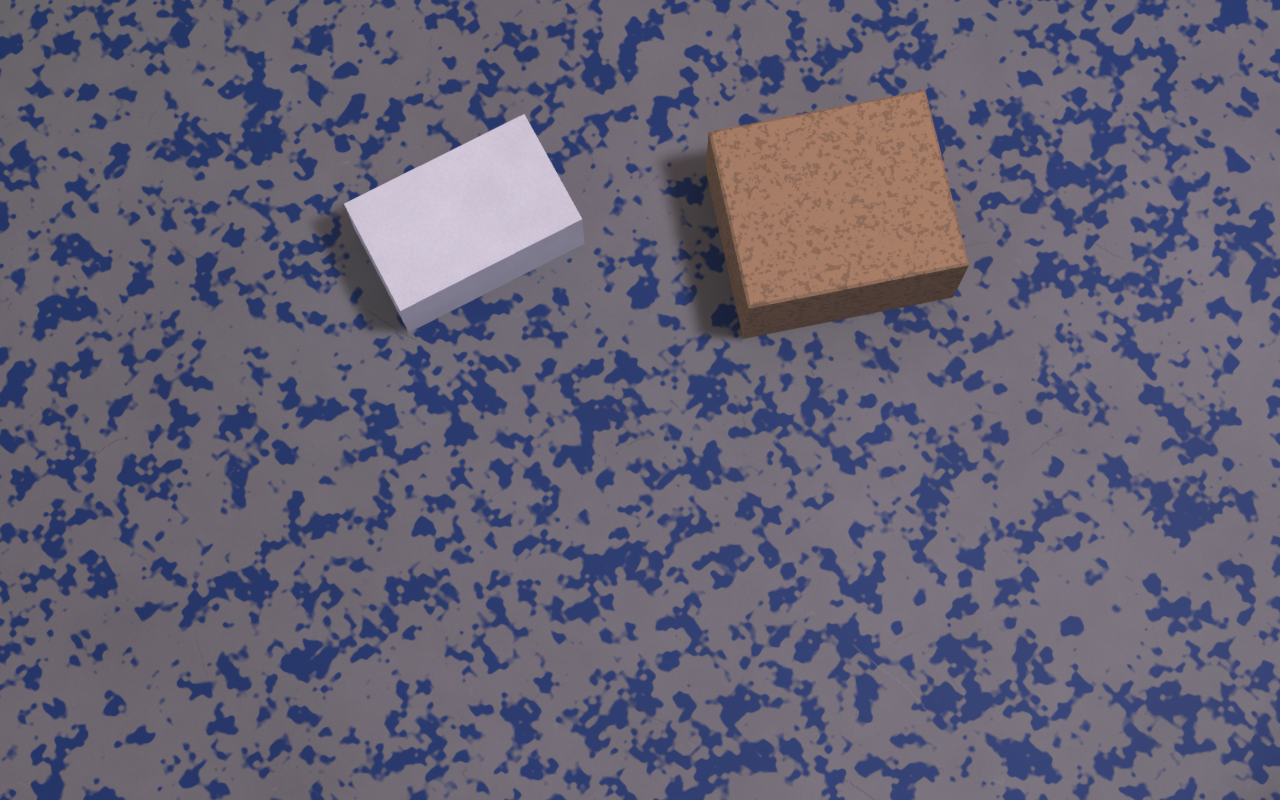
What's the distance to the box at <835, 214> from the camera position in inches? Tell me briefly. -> Roughly 25.1 in from the viewpoint.
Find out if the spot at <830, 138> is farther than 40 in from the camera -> no
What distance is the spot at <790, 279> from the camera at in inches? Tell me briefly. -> I'd estimate 24.9 in.
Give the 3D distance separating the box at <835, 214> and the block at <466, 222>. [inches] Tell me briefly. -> I'd say 4.3 in.
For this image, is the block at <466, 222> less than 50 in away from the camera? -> yes
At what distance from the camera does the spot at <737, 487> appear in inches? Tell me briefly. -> About 25.7 in from the camera.
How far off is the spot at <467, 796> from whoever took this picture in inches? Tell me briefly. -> It's 24.9 in away.
